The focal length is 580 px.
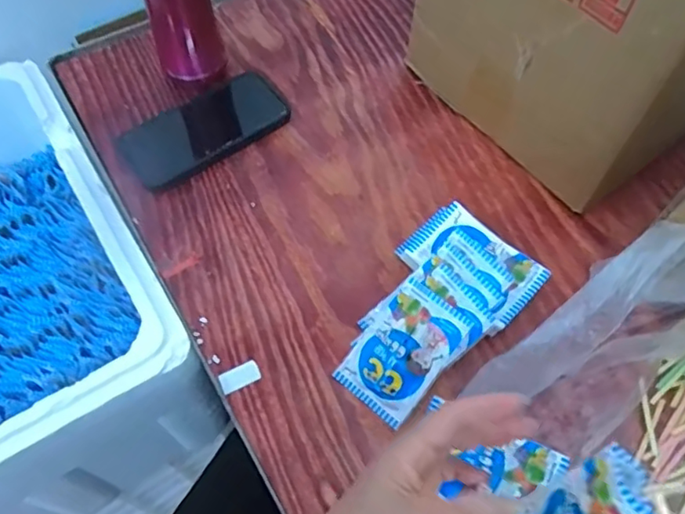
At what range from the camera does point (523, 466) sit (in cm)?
41.6

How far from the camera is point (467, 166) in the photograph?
0.587 meters

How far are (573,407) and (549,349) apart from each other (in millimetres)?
61

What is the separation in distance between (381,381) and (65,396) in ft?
0.805

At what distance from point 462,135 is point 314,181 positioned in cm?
16.4

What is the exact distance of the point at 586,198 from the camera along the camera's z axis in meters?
0.534

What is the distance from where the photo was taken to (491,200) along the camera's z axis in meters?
0.565

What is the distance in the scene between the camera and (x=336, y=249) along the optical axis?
0.538 meters

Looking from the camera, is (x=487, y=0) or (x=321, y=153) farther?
(x=321, y=153)

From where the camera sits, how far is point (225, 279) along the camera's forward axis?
1.725 feet

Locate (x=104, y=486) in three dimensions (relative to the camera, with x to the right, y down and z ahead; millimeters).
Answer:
(-239, 231, 587)

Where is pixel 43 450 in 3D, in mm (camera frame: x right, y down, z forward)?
(-232, 150, 452)

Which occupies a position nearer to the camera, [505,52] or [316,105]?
[505,52]

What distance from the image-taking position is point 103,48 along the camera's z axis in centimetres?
67.4

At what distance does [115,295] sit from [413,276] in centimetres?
33.4

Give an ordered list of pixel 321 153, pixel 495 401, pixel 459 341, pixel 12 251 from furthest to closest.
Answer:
pixel 12 251 > pixel 321 153 > pixel 459 341 > pixel 495 401

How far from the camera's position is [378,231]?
0.547m

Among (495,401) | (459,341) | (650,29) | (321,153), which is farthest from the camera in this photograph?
(321,153)

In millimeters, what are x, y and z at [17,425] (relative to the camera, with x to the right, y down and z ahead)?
(-245, 127, 441)

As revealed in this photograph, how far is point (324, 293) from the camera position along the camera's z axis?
51.9cm

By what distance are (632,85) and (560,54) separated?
2.40 inches

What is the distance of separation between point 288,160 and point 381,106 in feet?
0.391
